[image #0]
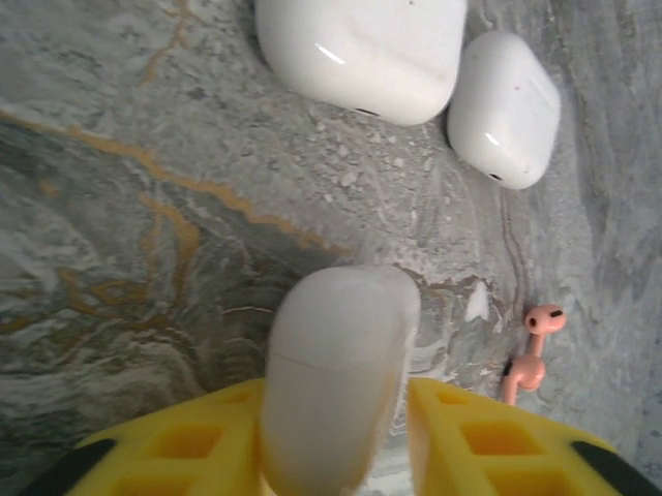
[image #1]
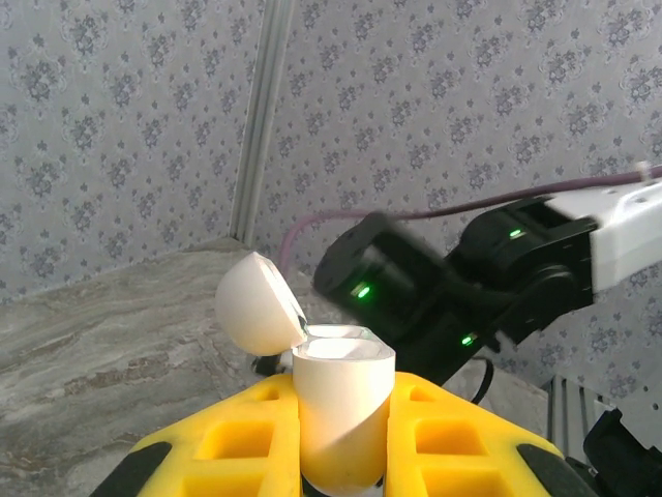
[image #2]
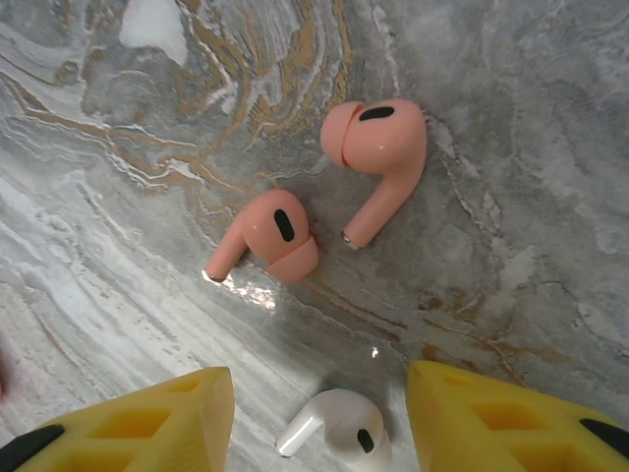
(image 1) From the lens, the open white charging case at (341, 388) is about 75 millimeters away.
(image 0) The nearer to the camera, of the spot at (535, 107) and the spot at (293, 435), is the spot at (293, 435).
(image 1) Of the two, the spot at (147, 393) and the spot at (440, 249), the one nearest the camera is the spot at (147, 393).
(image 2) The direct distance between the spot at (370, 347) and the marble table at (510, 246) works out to 41 millimeters.
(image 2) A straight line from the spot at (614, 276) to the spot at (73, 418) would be 105 millimeters long.
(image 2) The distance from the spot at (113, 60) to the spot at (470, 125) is 93 millimeters.
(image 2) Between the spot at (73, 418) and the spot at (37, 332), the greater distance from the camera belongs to the spot at (37, 332).
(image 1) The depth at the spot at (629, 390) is 631 millimeters.
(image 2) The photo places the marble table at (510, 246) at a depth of 80 millimeters.
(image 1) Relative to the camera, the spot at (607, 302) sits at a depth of 618 millimeters.
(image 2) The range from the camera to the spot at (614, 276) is 75 millimeters.
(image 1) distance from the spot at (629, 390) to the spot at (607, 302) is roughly 147 millimeters
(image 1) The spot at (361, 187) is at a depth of 766 millimeters.
